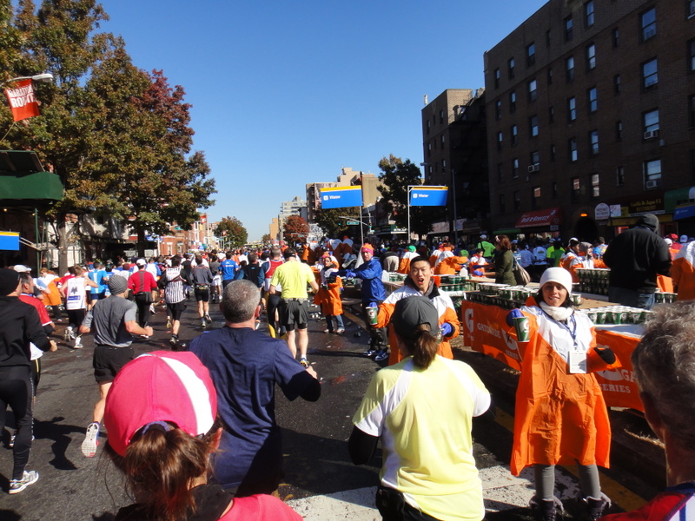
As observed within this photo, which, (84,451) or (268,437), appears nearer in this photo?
(268,437)

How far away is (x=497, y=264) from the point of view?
948 cm

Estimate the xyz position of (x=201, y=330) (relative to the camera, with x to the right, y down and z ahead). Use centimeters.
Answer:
(-369, 176, 1166)

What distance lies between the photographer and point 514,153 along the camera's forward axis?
37.3 m

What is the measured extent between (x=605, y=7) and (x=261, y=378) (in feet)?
109

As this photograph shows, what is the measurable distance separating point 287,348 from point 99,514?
2269 millimetres

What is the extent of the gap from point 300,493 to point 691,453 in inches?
128

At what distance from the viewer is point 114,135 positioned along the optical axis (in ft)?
63.9

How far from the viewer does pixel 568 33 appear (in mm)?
30703

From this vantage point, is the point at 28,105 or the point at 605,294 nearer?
the point at 605,294

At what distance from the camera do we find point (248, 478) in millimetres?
2498

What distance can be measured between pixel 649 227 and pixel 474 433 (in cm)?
341

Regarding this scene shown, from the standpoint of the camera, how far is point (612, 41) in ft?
88.7

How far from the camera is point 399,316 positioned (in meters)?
2.46

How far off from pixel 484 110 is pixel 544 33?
14.5 meters

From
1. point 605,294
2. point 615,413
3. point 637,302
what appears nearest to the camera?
point 615,413

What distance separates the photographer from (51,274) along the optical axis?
1270 centimetres

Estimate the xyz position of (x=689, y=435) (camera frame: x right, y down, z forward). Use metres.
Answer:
(0.77, 0.40, 1.04)

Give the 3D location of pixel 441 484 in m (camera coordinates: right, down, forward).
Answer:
(0.42, 1.00, 2.06)

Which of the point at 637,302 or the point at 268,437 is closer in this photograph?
the point at 268,437

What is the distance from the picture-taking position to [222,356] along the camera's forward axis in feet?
8.54

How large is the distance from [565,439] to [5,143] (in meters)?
18.7

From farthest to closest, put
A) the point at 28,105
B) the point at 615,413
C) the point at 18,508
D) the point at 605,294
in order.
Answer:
the point at 28,105 > the point at 605,294 > the point at 615,413 > the point at 18,508
